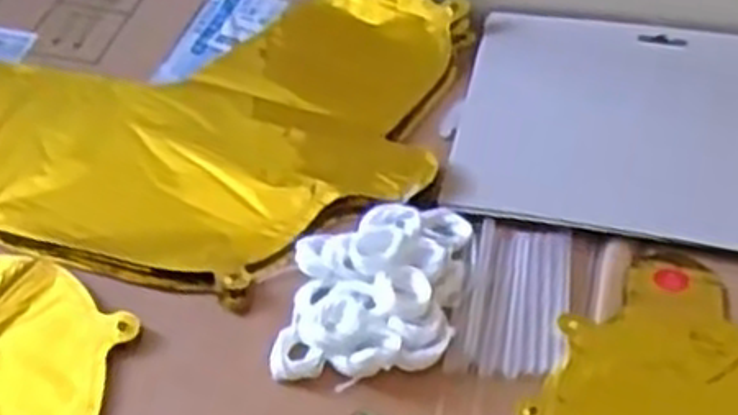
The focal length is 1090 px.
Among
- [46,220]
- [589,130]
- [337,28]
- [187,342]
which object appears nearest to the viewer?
[187,342]

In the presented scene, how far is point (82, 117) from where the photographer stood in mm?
590

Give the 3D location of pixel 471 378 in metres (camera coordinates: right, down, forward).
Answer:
(0.043, 0.074, 0.480)

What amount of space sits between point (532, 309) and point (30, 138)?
0.283 meters

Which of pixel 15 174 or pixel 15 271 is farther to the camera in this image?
pixel 15 174

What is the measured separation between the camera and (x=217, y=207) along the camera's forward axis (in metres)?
0.548

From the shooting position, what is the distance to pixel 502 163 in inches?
22.68

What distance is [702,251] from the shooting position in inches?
21.12

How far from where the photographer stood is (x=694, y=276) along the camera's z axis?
0.524 metres

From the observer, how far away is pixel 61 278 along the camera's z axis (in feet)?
1.663

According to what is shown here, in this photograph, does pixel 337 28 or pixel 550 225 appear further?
pixel 337 28

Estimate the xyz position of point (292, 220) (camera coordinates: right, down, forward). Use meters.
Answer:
(-0.039, 0.007, 0.543)

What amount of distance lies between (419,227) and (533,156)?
0.089 metres

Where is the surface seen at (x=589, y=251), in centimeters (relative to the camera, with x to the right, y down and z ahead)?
(10.2, 2.1, 53.5)

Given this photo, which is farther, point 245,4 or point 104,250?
point 245,4

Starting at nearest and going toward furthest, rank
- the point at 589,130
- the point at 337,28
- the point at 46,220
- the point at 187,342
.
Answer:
the point at 187,342 → the point at 46,220 → the point at 589,130 → the point at 337,28

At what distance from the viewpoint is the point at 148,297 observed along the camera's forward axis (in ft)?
1.662

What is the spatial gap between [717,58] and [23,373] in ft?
1.358

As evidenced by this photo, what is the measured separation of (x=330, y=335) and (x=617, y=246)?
150mm

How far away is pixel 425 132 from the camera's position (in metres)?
0.591

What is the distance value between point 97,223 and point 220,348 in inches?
3.95

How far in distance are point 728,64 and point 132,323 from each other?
0.361 metres

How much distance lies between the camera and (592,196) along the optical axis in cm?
56.4
